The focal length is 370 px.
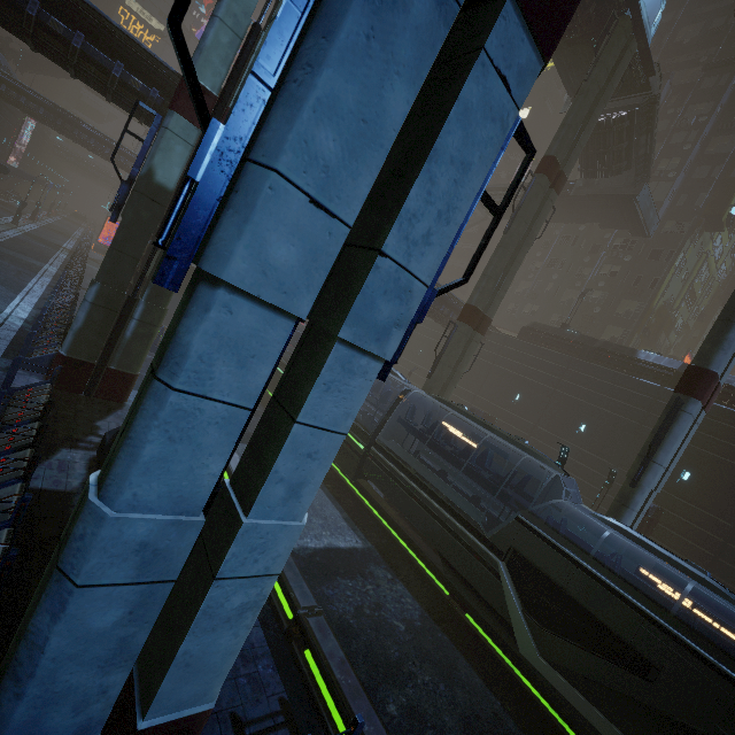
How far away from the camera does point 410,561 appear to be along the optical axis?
14.2 meters

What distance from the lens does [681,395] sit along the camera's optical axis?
42.0 ft

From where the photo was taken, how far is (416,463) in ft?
47.1

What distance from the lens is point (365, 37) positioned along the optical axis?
107 inches

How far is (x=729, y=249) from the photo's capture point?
4244 centimetres

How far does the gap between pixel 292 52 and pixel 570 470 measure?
29483mm

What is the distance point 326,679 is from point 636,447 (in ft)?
82.0

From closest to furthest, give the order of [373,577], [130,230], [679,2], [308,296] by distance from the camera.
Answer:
1. [308,296]
2. [130,230]
3. [373,577]
4. [679,2]

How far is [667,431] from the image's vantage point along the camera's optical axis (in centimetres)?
1271

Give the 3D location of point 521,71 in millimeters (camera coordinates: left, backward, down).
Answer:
(-1524, -3625, -2917)

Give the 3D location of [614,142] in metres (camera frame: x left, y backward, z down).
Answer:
(-18.26, -27.11, -16.56)

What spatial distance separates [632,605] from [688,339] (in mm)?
56277

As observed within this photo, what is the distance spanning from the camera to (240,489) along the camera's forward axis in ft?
13.0

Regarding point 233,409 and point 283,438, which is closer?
point 233,409

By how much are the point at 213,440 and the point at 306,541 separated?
10.5m

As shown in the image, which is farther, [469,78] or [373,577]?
[373,577]

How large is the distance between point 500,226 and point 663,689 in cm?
5946

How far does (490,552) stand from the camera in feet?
36.2

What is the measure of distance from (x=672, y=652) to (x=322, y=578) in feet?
27.7

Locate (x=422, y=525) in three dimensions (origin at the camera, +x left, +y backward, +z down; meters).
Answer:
(-1.95, -13.13, 5.64)

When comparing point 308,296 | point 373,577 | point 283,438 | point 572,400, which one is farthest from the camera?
point 572,400

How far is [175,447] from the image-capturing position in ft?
9.96

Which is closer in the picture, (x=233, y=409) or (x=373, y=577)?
(x=233, y=409)
